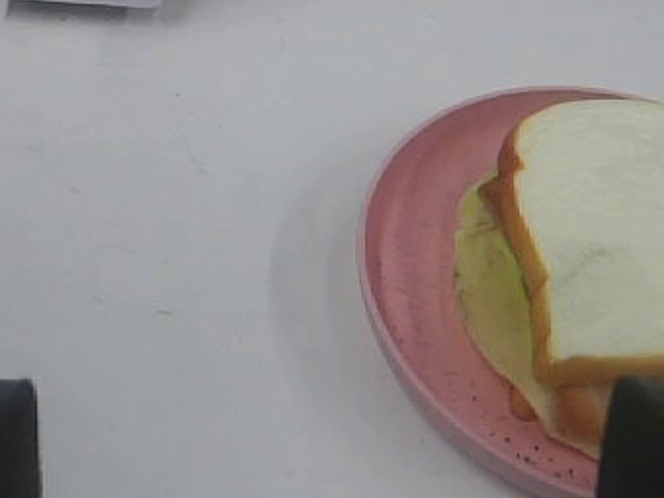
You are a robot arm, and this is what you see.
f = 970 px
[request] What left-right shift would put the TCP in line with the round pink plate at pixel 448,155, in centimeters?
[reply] 6.5 cm to the right
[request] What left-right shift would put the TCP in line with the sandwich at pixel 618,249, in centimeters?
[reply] 12.1 cm to the right
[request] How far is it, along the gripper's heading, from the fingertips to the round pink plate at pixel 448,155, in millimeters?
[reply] about 333 mm
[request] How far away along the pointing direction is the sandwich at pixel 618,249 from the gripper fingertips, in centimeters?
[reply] about 25.1 cm
